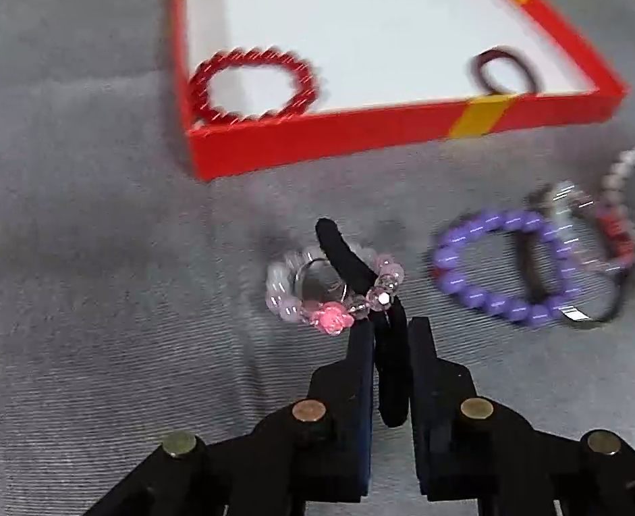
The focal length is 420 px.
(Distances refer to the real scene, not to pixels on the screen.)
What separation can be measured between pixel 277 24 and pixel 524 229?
0.18m

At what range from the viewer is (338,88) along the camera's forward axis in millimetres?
196

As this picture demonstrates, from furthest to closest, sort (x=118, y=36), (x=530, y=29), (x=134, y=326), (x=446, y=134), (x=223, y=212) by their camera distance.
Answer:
(x=530, y=29), (x=118, y=36), (x=446, y=134), (x=223, y=212), (x=134, y=326)

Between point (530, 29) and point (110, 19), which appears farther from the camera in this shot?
point (530, 29)

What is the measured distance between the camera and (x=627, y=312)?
156 mm

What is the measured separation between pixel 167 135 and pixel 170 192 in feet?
0.11

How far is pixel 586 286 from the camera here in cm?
16.0

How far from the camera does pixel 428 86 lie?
204 mm

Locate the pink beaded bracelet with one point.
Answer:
[329, 288]

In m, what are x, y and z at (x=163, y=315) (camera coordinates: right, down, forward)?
(-0.055, 0.021, 0.139)

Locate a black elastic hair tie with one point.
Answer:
[390, 369]

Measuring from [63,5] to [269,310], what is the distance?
0.27 metres

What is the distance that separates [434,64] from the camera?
214mm

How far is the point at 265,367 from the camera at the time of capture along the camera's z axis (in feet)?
0.44

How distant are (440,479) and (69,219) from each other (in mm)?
162

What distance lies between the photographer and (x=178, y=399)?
0.417 feet

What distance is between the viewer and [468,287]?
5.85 inches

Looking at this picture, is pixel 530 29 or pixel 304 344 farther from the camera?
pixel 530 29

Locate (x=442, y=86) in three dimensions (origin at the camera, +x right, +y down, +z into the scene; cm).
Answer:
(6.7, -9.4, 20.6)
